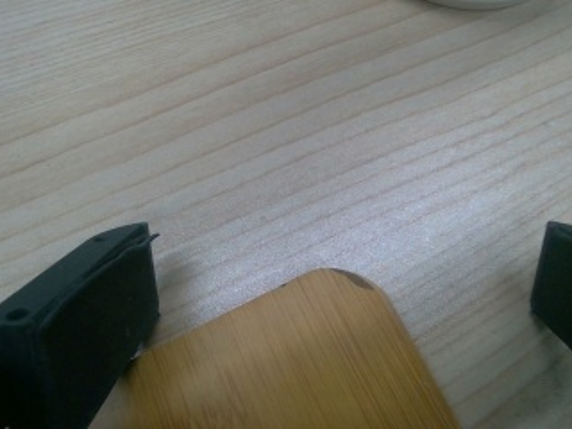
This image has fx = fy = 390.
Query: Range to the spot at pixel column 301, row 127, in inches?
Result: 4.6 in or so.
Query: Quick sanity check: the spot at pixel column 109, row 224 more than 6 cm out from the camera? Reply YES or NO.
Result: YES.
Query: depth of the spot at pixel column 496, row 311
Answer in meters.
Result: Around 0.095 m.
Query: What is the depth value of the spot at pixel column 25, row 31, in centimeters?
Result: About 13.6 cm.
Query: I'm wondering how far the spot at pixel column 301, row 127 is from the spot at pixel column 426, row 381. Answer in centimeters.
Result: Just about 7.6 cm.
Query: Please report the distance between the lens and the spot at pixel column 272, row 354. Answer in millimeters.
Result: About 84 mm.
